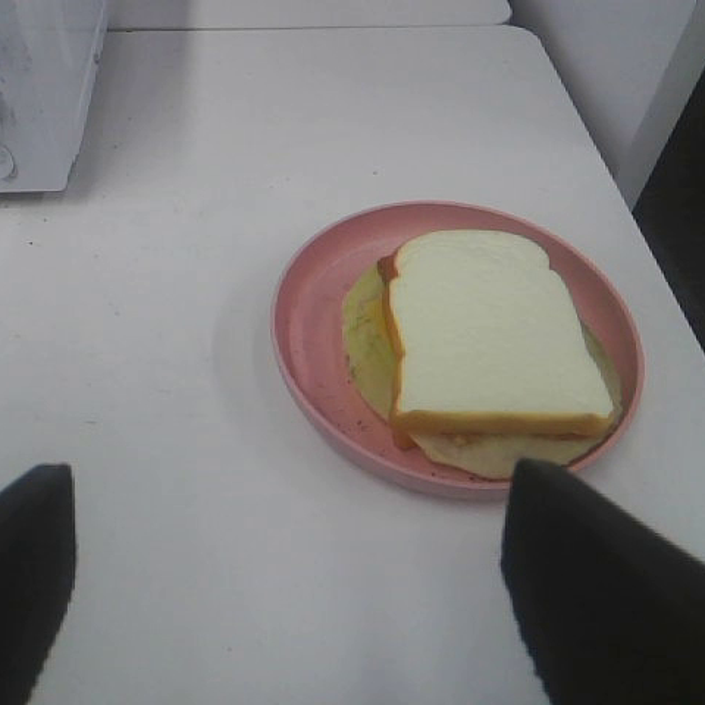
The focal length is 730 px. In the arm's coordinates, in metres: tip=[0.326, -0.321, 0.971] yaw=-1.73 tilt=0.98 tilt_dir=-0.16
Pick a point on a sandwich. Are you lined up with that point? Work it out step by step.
Sandwich: pixel (488, 335)
Where the gripper would land, going straight down: below the image
Error right in the image ~ 0.111 m
Error up in the image ~ 0.170 m
Image right, in the arm's axes = (cos(yaw), sin(yaw)) = (cos(-1.73), sin(-1.73)) = (-0.159, -0.987)
Image up, in the arm's axes = (-sin(yaw), cos(yaw)) = (0.987, -0.159)
Move = error right * image right + error up * image up = 0.111 * (-0.159, -0.987) + 0.170 * (0.987, -0.159) = (0.150, -0.137) m
Target = tip + move = (0.326, -0.321) + (0.150, -0.137) = (0.476, -0.458) m
Distance to move = sqrt(0.150**2 + (-0.137)**2) = 0.203 m
Lined up (within 0.02 m)? 0.203 >= 0.02, so no
